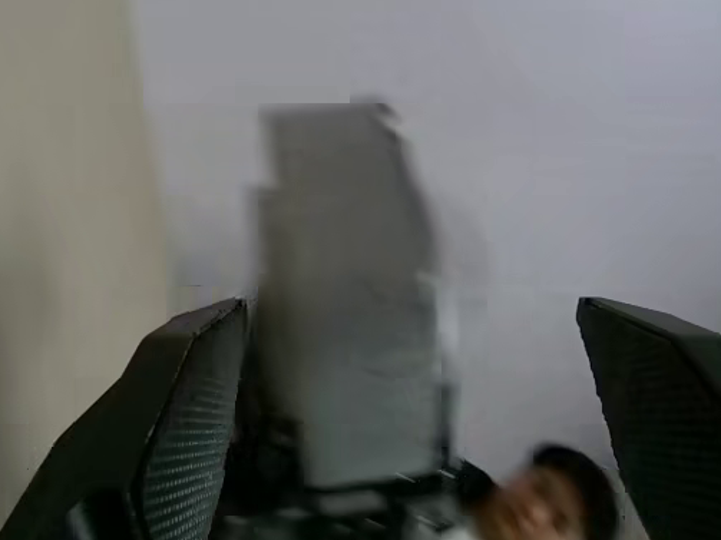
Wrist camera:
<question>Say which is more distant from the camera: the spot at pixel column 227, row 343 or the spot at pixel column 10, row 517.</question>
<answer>The spot at pixel column 227, row 343</answer>
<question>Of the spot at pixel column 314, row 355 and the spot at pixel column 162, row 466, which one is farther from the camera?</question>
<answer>The spot at pixel column 314, row 355</answer>
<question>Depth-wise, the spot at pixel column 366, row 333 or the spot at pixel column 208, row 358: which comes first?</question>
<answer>The spot at pixel column 208, row 358</answer>
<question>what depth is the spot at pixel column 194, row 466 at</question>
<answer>Around 7.3 centimetres</answer>
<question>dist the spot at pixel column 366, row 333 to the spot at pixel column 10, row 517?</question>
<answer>Around 6.4 centimetres</answer>
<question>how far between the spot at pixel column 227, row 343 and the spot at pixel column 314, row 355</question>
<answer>Around 2.1 centimetres</answer>
